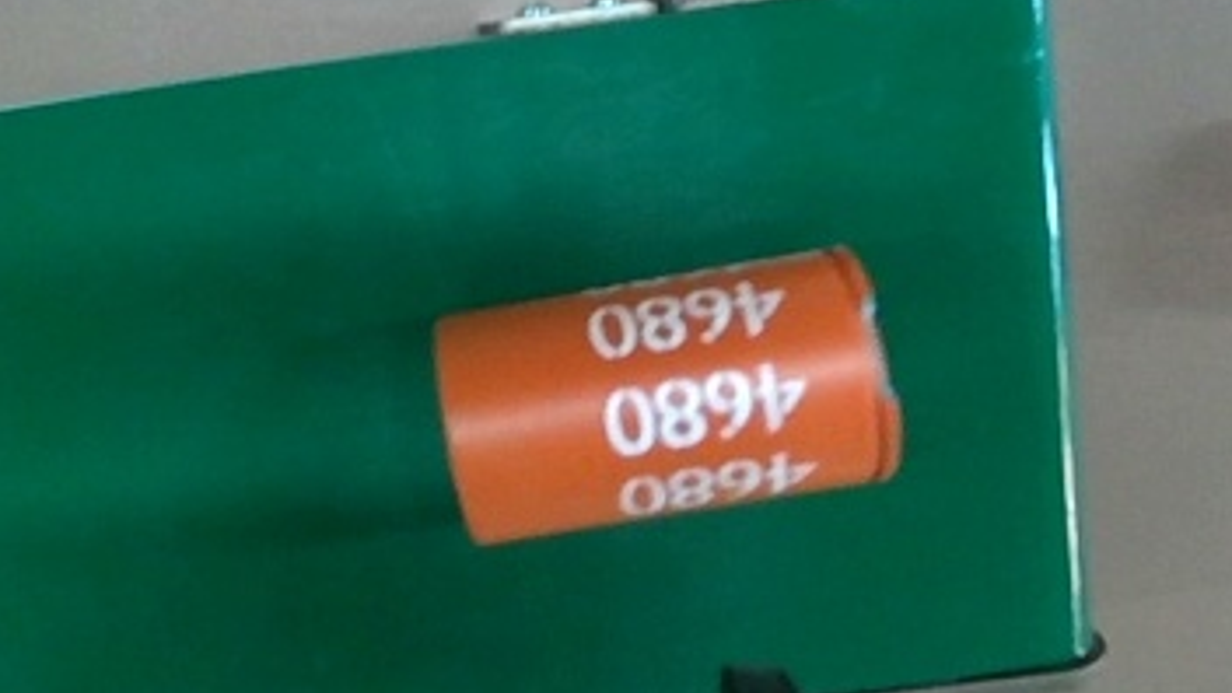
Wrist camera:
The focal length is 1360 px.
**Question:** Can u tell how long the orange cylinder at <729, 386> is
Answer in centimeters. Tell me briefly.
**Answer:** About 8.1 centimeters.

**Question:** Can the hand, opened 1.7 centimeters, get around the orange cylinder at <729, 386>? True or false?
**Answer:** False

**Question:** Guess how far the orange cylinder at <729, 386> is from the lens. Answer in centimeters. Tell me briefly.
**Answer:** Around 24.5 centimeters.

